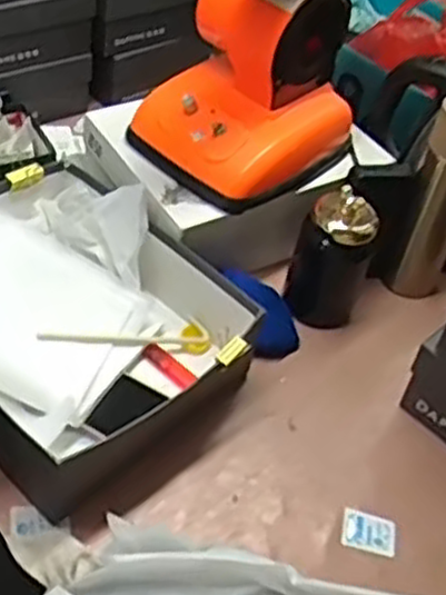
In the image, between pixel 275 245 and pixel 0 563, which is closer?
pixel 0 563

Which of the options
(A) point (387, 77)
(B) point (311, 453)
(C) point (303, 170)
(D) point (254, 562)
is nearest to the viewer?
(D) point (254, 562)

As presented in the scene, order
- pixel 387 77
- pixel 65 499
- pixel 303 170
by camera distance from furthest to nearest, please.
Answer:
pixel 387 77
pixel 303 170
pixel 65 499

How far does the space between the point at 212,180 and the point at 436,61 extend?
298 millimetres

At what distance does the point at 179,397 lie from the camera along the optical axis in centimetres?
81.5

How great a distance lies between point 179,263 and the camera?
2.846 ft

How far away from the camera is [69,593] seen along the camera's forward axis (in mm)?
657

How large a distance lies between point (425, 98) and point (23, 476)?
2.020 ft

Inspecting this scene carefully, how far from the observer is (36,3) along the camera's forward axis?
3.237 ft

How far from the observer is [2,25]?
976 mm

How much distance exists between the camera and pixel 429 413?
2.808ft

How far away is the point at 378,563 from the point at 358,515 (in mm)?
41

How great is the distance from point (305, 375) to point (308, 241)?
0.14 meters

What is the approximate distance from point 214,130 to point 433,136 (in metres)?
0.22

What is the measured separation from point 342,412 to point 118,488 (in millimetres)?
240

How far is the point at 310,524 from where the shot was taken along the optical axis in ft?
2.57

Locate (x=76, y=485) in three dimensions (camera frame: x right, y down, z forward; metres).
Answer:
(-0.127, 0.160, 0.742)

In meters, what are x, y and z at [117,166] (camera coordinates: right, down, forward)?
(-0.118, -0.146, 0.926)

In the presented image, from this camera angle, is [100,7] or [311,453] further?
[100,7]

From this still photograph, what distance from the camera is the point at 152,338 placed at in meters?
0.87

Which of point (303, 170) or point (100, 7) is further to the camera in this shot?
point (100, 7)

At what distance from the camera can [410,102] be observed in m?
1.01

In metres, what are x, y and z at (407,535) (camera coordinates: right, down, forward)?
(0.159, 0.204, 0.787)
